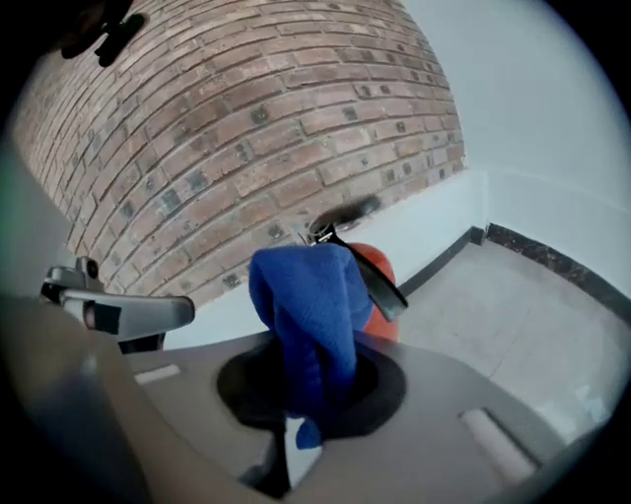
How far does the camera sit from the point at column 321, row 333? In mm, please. 72
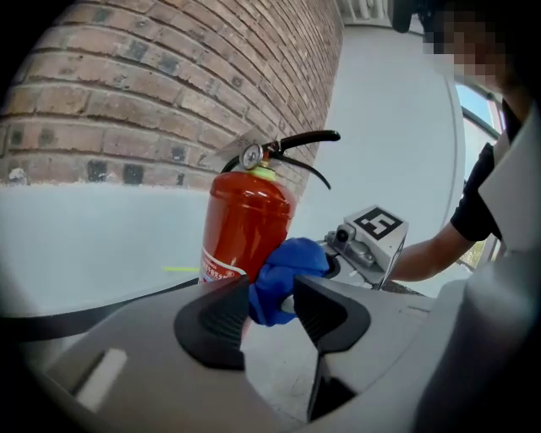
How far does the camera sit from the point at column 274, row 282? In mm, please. 122
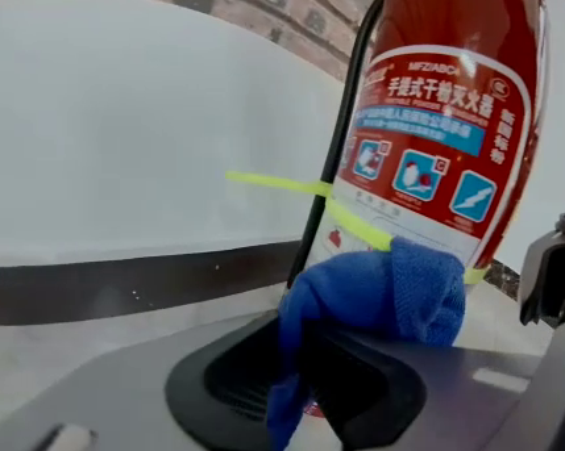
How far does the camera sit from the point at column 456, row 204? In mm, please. 75
